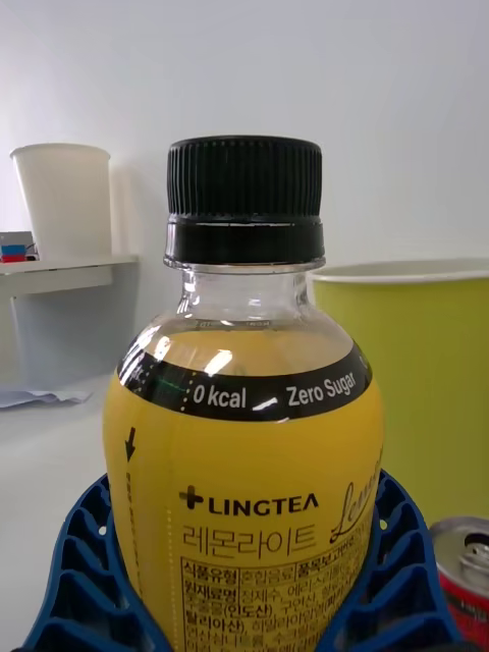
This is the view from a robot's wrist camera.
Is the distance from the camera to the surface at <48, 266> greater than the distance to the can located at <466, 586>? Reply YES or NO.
YES.
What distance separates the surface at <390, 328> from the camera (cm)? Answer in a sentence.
The camera is separated from the surface at <390, 328> by 28.7 cm.
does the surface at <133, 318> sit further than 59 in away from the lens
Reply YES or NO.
NO.
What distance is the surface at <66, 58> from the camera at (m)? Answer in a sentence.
The surface at <66, 58> appears at a camera distance of 0.887 m.
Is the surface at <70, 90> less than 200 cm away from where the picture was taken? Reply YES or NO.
YES.
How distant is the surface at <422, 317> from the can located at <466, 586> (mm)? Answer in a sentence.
Measured point to point, the can located at <466, 586> and the surface at <422, 317> are 158 mm apart.
